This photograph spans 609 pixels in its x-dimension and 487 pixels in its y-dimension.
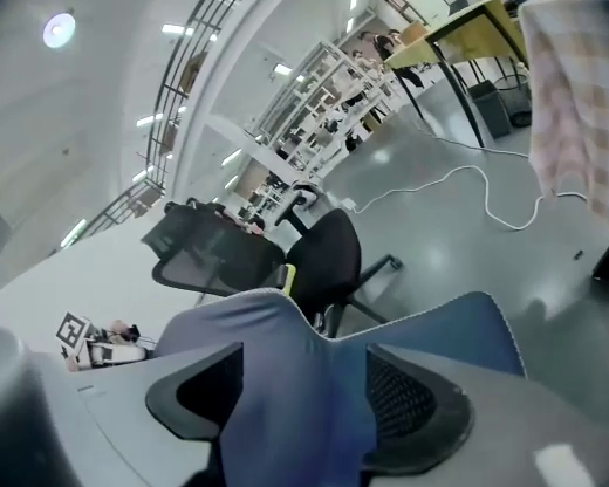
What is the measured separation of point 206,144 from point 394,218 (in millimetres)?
4251

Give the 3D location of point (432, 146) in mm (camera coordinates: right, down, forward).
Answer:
(1071, -831, 1221)

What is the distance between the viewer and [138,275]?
1.638 m

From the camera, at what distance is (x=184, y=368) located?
0.050 m

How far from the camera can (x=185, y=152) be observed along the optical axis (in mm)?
3035

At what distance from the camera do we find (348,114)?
9.049ft

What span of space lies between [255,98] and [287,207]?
4843 millimetres

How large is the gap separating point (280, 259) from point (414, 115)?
243.8 cm

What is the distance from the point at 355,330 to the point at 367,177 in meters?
1.642

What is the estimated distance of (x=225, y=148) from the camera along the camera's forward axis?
4.819 metres

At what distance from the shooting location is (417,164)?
1276 millimetres

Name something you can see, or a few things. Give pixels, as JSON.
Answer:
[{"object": "blue chair", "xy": [300, 384]}]

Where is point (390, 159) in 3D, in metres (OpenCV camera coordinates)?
(0.899, -0.890, 1.690)

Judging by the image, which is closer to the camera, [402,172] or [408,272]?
[408,272]

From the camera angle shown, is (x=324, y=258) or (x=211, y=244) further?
(x=211, y=244)

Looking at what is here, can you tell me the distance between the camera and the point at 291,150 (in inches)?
120.26

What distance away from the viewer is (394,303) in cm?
80.9

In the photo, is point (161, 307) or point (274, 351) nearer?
point (274, 351)
